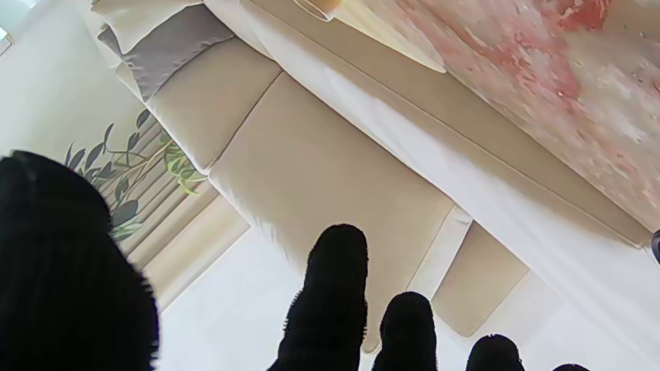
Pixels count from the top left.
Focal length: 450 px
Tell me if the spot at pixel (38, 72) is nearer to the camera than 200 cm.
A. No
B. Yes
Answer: B
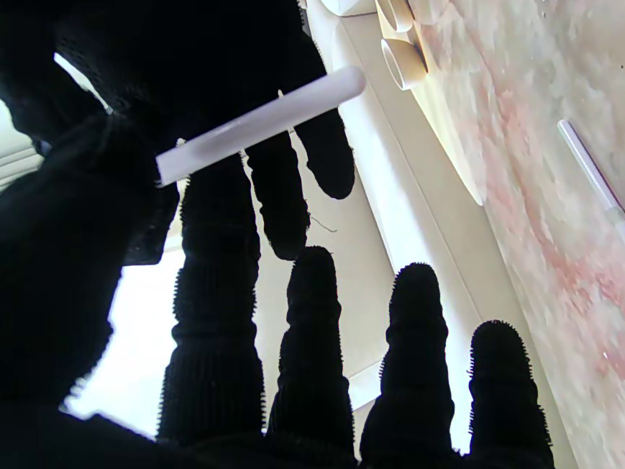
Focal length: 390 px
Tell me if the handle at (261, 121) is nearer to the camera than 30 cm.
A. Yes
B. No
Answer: A
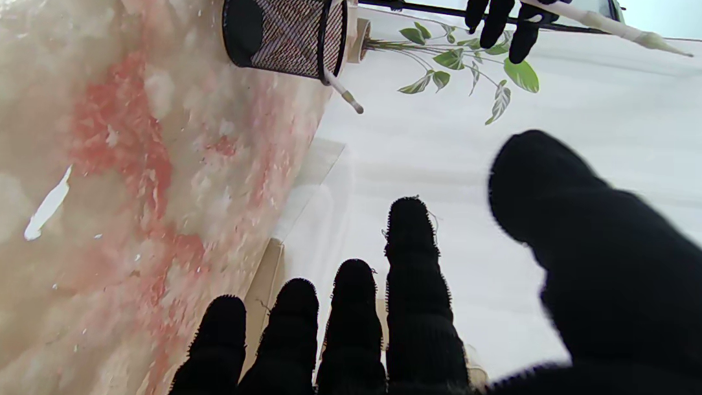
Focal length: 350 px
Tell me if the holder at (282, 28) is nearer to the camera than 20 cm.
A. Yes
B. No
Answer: B
